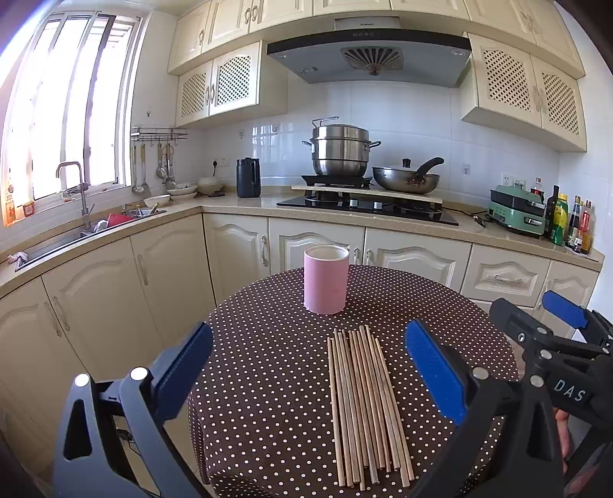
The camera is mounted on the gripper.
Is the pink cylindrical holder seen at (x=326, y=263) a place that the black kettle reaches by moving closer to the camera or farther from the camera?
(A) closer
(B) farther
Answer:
(A)
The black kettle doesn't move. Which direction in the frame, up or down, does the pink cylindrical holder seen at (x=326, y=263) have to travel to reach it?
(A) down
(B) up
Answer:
(B)
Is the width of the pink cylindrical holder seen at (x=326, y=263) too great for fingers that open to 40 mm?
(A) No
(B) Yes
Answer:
(B)
